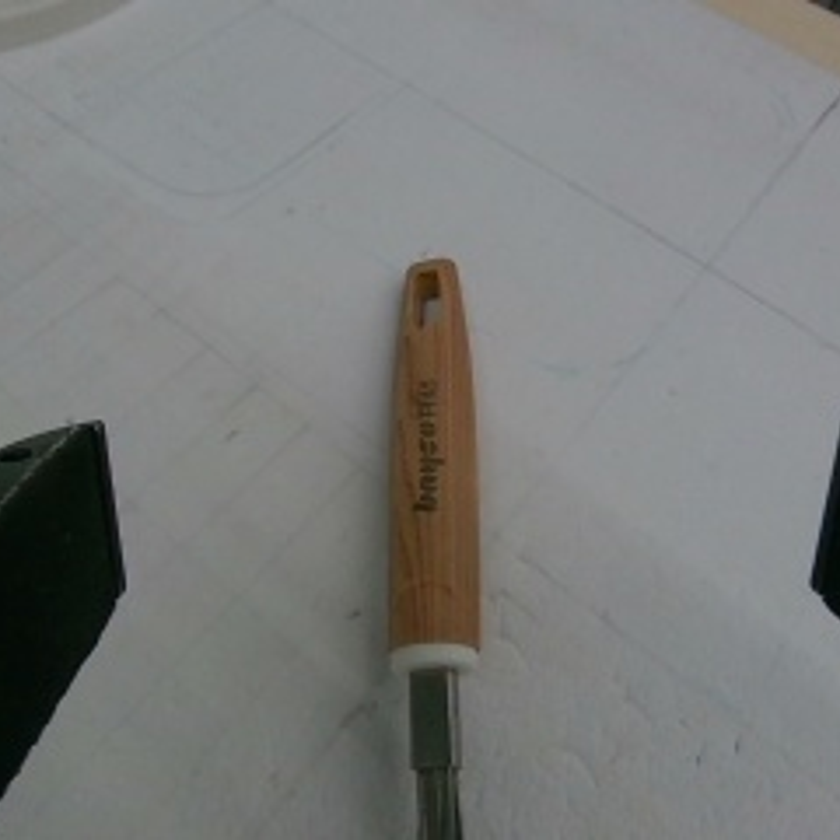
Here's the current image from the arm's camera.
check: width of the wooden handle at x=432, y=446 < 0.043 metres? (yes/no) Answer: yes
How far is the wooden handle at x=432, y=446 from me, looking through this camera, in meters? Answer: The distance from the camera to the wooden handle at x=432, y=446 is 0.191 metres.
